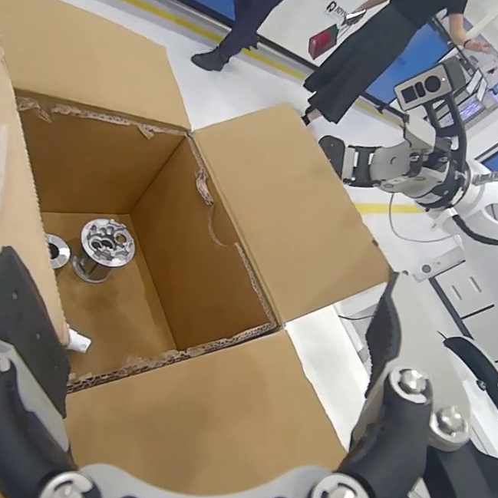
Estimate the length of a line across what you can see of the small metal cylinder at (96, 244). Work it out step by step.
Real size ≈ 5.2 cm
Endpoints: (84, 227), (114, 268)
Apparent size = √((114 − 84)² + (268 − 227)²) = 51 px
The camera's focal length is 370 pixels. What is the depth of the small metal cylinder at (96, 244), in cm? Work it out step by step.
Depth = focal length × real size ÷ apparent size = 370 × 5.2 ÷ 51 = 37.7 cm
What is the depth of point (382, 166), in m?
0.407
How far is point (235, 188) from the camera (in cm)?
37.0
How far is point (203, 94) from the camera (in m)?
2.191
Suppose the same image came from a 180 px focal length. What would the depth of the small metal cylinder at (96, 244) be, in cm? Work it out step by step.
Depth = focal length × real size ÷ apparent size = 180 × 5.2 ÷ 51 = 18.4 cm
